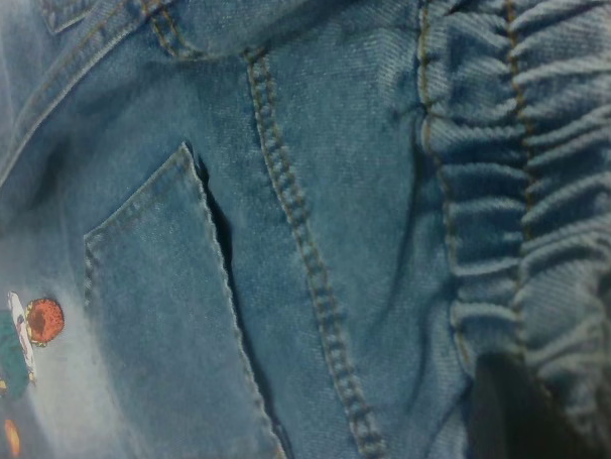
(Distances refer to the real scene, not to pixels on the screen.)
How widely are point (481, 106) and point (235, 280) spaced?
0.111 m

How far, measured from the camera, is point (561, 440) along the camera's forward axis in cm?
9.1

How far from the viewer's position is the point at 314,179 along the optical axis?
0.184 meters

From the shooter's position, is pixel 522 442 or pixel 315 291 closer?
pixel 522 442

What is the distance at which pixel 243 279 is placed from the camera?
214 millimetres

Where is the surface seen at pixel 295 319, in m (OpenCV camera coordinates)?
(-0.003, 0.029, 0.198)

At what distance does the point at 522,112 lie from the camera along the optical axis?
0.133 meters

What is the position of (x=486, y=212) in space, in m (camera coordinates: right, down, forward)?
(0.041, -0.004, 0.141)

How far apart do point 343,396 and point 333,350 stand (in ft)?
0.047

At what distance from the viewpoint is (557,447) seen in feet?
0.291

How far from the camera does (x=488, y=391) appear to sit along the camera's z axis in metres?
0.113

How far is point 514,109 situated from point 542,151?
11 millimetres

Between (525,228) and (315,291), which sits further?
(315,291)

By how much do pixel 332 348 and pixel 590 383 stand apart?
0.086 m

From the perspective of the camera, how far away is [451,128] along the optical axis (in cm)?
14.2

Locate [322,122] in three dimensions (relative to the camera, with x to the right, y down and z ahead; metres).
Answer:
(0.005, -0.031, 0.178)

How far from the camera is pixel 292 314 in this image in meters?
0.198

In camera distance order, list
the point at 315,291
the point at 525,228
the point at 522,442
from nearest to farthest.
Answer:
1. the point at 522,442
2. the point at 525,228
3. the point at 315,291

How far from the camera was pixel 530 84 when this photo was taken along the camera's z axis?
13.2 centimetres

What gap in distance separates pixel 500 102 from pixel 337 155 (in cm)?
5.2

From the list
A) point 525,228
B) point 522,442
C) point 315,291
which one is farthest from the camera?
point 315,291

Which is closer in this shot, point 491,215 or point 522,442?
point 522,442
